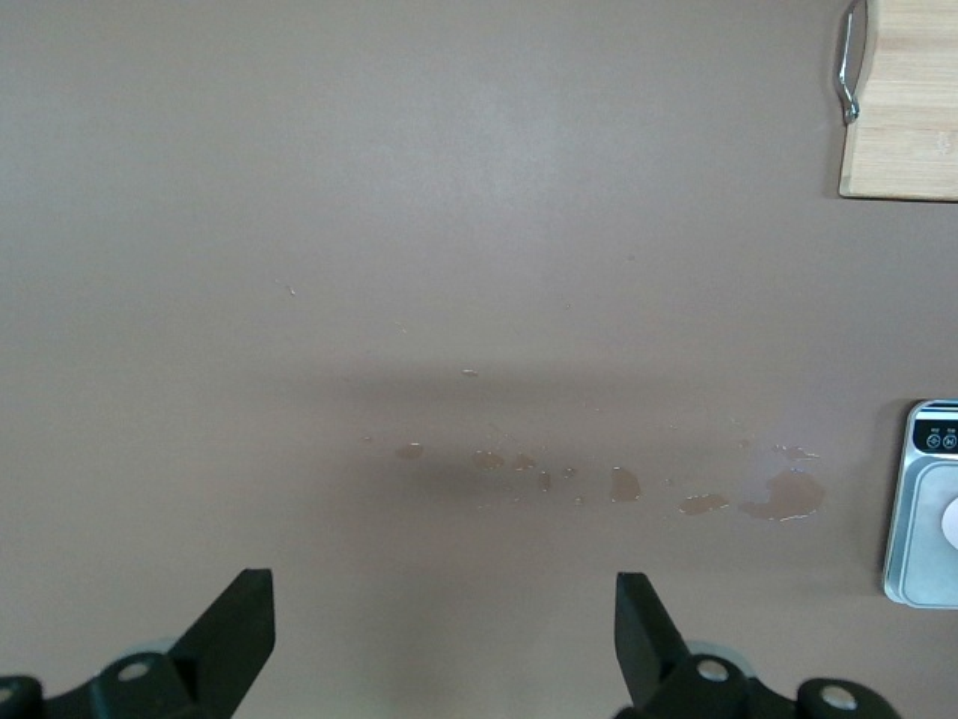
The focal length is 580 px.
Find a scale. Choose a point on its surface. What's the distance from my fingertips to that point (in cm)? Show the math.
Where the fingertips would meet: pixel (447, 585), depth ≈ 16.4 cm
Scale: pixel (922, 538), depth ≈ 53.0 cm
Ahead = object depth − fingertip depth = 53.0 − 16.4 = 36.6 cm
Right of the fingertips ≈ 41.5 cm
Down from the fingertips ≈ 9.7 cm
Total distance = √(ahead² + right² + down²) = √(36.6² + 41.5² + 9.7²) = 56.2 cm
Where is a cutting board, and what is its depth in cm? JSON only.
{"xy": [903, 135], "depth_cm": 48.7}
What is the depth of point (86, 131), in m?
0.507
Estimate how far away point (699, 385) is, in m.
0.542
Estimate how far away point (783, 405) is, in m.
0.544
